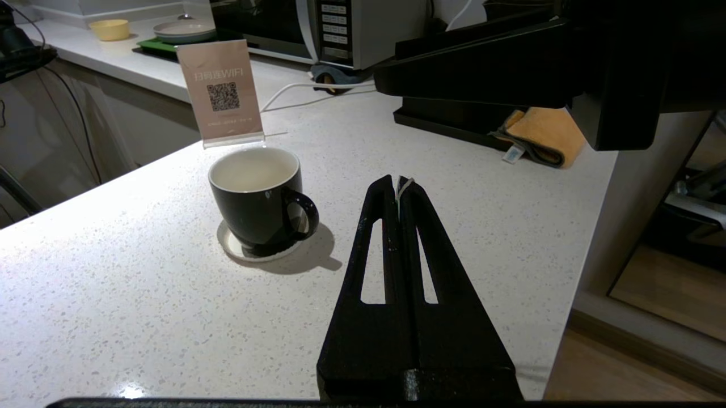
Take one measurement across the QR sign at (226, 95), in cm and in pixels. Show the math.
Real size ≈ 4.3 cm
Edges: (209, 98), (237, 94)
Size in the image = √((237 − 209)² + (98 − 94)²) = 28 px
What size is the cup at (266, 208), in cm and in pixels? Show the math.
Real size ≈ 11.9 cm
Edges: (246, 149), (282, 251)
Size in the image = √((282 − 246)² + (251 − 149)²) = 108 px
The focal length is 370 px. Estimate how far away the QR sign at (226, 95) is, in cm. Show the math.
Distance from the camera = focal length × real size / size in the image = 370 × 4.3 / 28 = 56.8 cm
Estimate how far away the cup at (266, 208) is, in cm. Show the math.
Distance from the camera = focal length × real size / size in the image = 370 × 11.9 / 108 = 40.8 cm
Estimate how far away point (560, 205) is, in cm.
47.7
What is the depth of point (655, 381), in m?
1.189
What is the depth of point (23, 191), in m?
1.036
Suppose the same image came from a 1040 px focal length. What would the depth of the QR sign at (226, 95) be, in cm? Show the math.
Distance from the camera = focal length × real size / size in the image = 1040 × 4.3 / 28 = 159.7 cm
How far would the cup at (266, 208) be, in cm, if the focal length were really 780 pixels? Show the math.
Distance from the camera = focal length × real size / size in the image = 780 × 11.9 / 108 = 85.9 cm
